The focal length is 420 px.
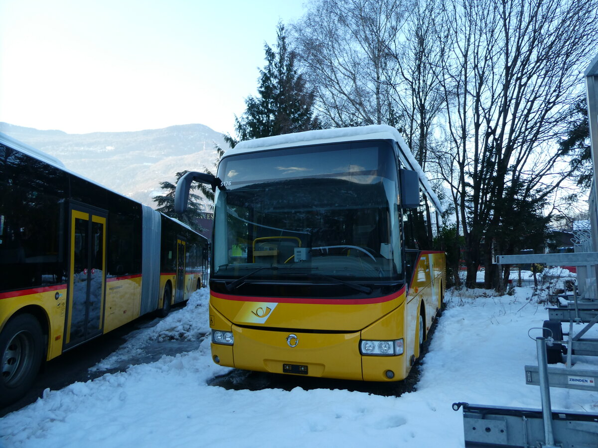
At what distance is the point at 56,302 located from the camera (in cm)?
575

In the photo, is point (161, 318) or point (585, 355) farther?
point (161, 318)

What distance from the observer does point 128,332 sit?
32.8ft

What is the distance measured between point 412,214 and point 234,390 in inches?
132

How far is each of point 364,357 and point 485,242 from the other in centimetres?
1487

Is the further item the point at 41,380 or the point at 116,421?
the point at 41,380

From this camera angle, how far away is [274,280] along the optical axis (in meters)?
4.93

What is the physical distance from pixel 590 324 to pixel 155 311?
418 inches

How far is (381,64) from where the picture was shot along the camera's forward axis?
20.1m

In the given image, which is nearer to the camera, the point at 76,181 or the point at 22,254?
the point at 22,254

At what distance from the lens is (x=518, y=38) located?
16.9 m

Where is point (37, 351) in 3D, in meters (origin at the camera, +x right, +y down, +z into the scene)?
(-3.33, 1.62, 5.36)

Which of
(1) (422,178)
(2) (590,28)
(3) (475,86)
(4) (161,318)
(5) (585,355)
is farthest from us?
(3) (475,86)

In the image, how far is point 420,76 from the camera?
64.0 feet

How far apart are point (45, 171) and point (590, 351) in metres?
7.13

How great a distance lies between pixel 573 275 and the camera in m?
17.3

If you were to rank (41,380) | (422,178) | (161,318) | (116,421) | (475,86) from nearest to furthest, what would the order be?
(116,421), (41,380), (422,178), (161,318), (475,86)

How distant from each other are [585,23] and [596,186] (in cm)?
1441

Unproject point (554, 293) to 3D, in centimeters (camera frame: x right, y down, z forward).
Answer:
(710, 194, 1169)

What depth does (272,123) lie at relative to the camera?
25609 mm

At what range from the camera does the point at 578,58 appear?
15.7 m

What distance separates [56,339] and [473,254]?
17.2 m

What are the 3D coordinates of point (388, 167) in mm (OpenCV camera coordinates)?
(1054, -663, 4938)
